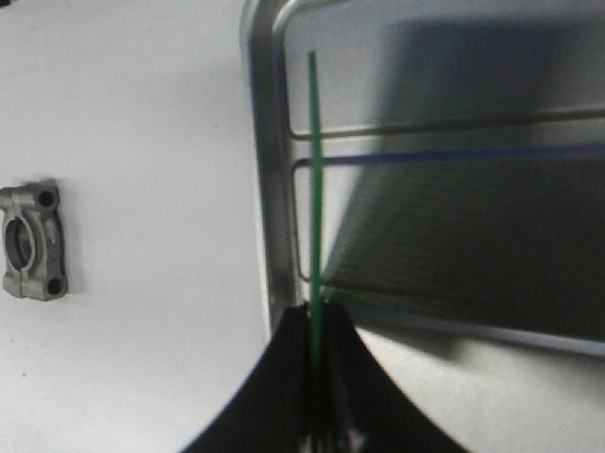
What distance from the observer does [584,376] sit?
12.2 centimetres

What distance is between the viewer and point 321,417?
10.1 centimetres

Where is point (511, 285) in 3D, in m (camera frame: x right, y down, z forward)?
(0.049, 0.014, 0.128)

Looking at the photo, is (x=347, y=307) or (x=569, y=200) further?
(x=347, y=307)

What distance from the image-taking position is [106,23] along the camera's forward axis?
208 millimetres

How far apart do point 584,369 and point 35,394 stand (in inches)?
10.59

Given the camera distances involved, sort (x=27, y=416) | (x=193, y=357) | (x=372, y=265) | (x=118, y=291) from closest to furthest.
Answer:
(x=372, y=265)
(x=193, y=357)
(x=118, y=291)
(x=27, y=416)

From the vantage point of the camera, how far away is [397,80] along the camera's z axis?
0.137m

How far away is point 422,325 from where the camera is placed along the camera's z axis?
0.472 ft

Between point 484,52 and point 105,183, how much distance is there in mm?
162

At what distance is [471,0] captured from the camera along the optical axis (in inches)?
4.84

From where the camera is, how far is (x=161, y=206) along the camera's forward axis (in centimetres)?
20.5

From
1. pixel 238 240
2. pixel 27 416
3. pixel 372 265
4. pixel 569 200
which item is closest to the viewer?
pixel 569 200

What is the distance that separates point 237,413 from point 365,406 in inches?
0.71

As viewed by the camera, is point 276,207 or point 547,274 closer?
point 547,274

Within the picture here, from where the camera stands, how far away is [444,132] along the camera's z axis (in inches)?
5.18

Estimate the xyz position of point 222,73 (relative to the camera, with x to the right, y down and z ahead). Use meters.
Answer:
(-0.026, -0.051, 0.176)

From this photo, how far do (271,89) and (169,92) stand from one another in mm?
52

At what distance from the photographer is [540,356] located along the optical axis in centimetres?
12.7

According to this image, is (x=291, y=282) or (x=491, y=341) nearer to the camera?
(x=491, y=341)

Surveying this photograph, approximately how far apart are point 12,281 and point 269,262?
0.160 m

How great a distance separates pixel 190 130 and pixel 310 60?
5.8 cm

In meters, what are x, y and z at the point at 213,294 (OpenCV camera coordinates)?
(-0.032, 0.025, 0.196)
